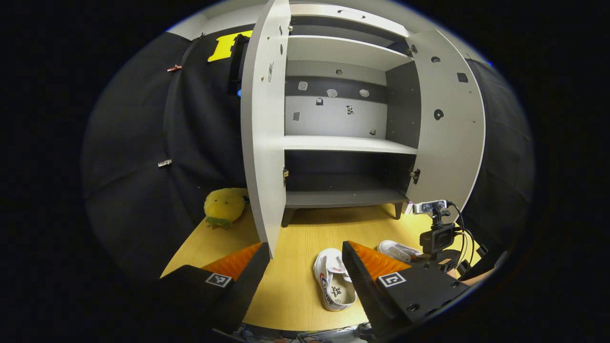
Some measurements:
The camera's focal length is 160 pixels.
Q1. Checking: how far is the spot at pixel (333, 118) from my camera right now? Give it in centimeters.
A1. Roughly 64.4 cm from the viewpoint.

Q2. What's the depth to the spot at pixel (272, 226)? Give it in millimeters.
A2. 271 mm, roughly.

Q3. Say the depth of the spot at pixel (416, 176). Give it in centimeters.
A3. Estimated at 41.9 cm.

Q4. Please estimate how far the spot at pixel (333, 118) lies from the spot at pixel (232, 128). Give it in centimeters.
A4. approx 51.4 cm

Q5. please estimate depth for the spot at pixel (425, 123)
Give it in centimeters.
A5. Looks like 35.1 cm.

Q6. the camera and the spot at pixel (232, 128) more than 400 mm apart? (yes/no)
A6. Yes.

